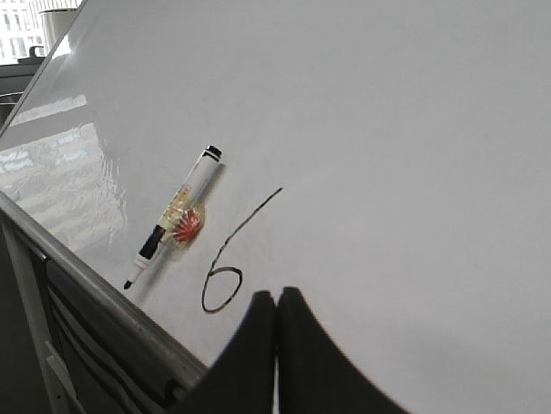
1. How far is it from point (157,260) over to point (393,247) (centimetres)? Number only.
22.5
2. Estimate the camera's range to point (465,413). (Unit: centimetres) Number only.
21.2
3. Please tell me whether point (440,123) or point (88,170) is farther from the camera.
point (88,170)
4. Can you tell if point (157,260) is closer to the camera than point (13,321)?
yes
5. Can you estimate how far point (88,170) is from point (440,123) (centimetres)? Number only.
44.8
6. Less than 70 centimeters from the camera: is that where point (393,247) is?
yes
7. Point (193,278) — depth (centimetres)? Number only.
36.6
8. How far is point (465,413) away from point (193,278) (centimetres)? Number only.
22.3
